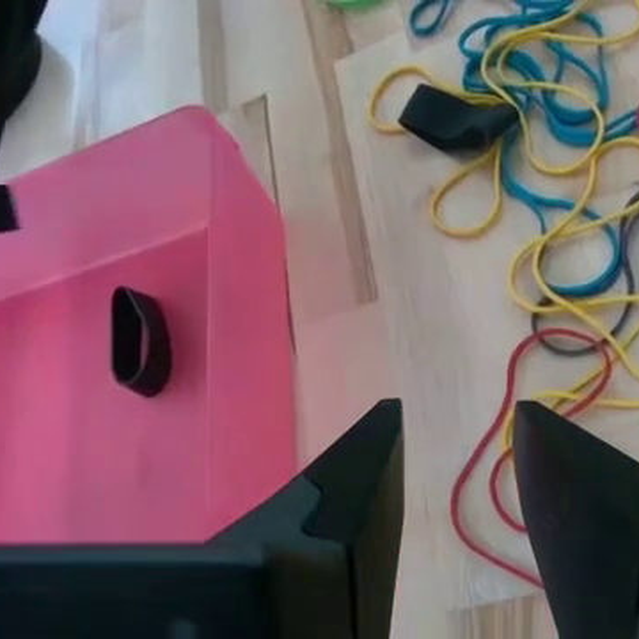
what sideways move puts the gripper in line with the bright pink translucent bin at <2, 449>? Best guess: 22.5 centimeters to the left.
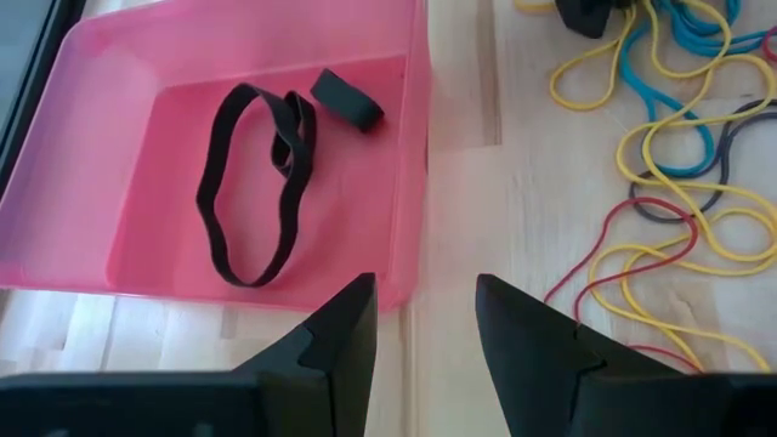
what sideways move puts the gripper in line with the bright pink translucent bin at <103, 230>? Best guess: 22.2 centimeters to the left.
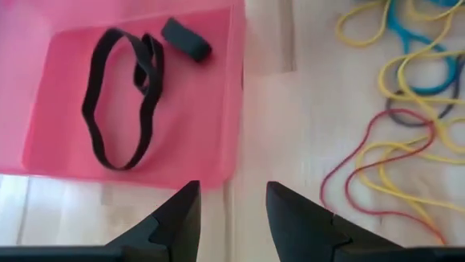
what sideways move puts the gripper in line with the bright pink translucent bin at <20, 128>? Best guess: 21.5 centimeters to the left.
